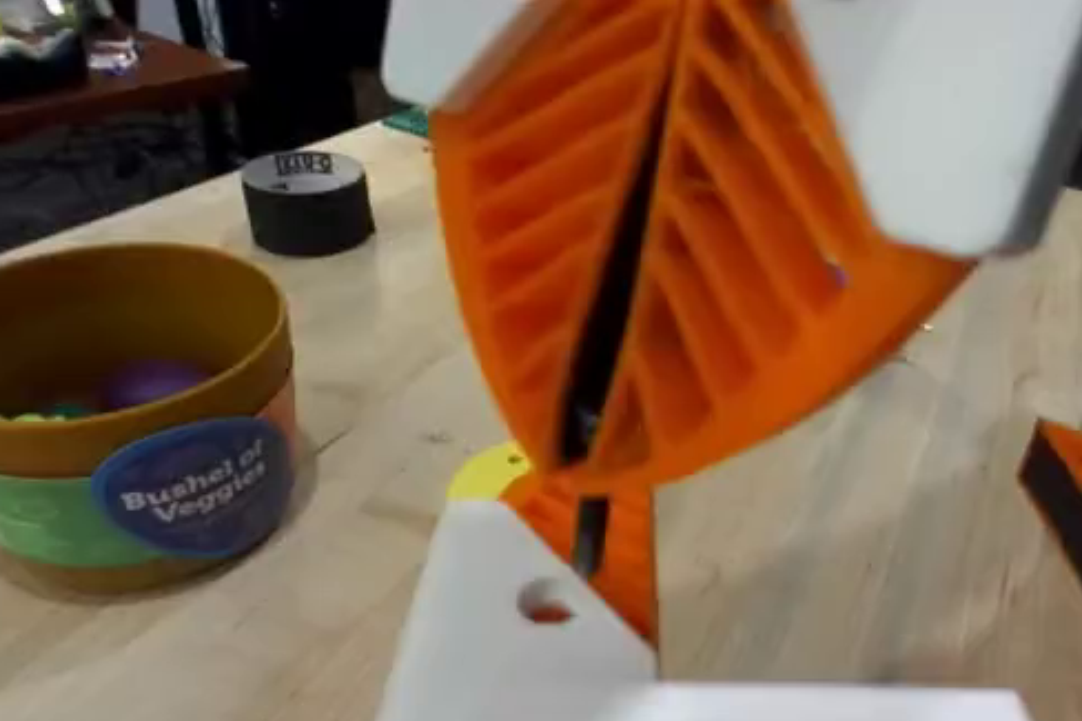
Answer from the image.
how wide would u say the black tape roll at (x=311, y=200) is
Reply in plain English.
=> Width-wise, the black tape roll at (x=311, y=200) comes in at 3.4 inches.
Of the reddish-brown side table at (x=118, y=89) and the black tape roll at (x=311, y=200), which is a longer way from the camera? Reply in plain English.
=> Of the reddish-brown side table at (x=118, y=89) and the black tape roll at (x=311, y=200), the more remote from the camera is the reddish-brown side table.
